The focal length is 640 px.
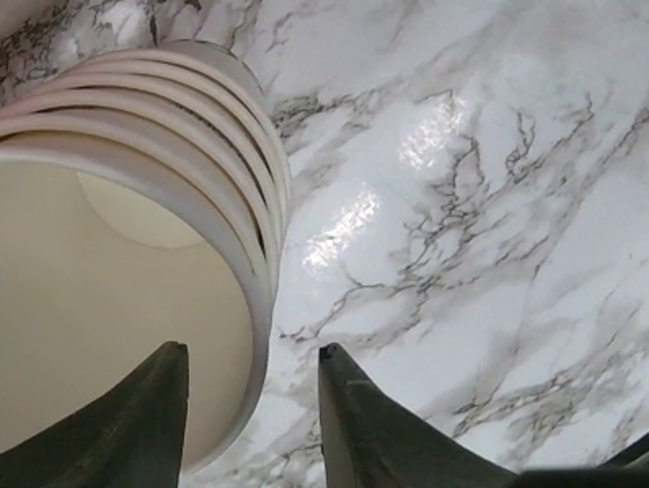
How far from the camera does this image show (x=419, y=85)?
306 mm

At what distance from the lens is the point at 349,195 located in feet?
1.077

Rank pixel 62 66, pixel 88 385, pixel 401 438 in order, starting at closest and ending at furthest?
pixel 401 438
pixel 88 385
pixel 62 66

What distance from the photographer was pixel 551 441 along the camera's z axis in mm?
407

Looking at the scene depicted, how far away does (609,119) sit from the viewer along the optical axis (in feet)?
1.043

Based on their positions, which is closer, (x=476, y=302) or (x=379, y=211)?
(x=379, y=211)

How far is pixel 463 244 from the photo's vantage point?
34.4cm

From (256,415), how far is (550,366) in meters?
0.177

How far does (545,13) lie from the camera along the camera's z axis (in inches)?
11.63

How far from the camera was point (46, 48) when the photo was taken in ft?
0.950

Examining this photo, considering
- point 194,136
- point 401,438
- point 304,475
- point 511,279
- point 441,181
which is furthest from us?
point 304,475

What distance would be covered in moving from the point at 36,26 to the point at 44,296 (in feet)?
0.535

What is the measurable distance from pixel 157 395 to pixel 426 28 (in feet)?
0.779

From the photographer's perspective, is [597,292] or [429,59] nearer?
[429,59]

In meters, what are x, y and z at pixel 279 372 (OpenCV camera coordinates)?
(-0.027, 0.076, 0.375)

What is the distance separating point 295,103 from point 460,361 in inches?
7.03

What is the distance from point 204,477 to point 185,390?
30.8cm

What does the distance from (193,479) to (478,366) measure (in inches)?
7.79

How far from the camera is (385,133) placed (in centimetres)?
31.5

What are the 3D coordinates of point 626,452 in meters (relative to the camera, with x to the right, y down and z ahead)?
(0.193, 0.134, 0.414)

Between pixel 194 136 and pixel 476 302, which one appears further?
pixel 476 302

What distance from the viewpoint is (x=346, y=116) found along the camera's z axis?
1.020 feet

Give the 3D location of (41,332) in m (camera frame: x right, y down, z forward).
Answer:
(-0.080, 0.025, 0.173)
